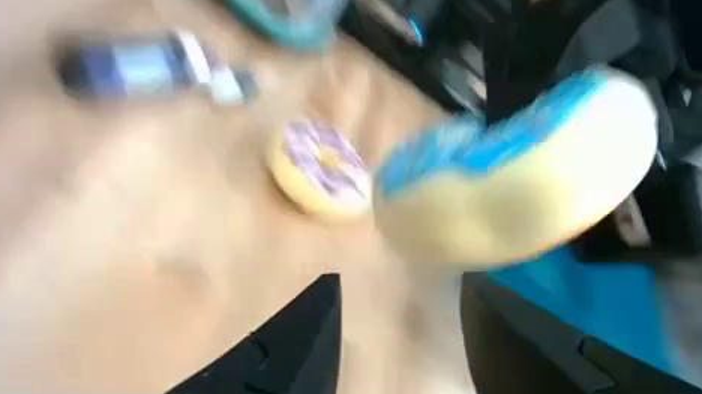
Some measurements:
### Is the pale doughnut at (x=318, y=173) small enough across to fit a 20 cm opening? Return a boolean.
true

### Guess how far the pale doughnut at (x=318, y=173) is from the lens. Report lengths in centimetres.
35.6

